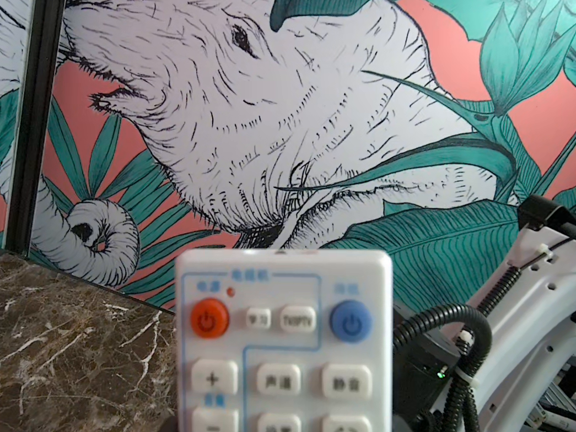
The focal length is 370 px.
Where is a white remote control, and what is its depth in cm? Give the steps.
Position in the image: (284, 319)
Opposite edges: (178, 407), (391, 407)
Span in the image = 391 - 178 = 213 px
Physical span: about 4.7 cm
Distance from the camera = focal length * physical span / span in the image = 370 * 4.7 / 213 = 8.2 cm
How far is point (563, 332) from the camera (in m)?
0.338
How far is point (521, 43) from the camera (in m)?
0.594
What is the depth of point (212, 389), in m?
0.081
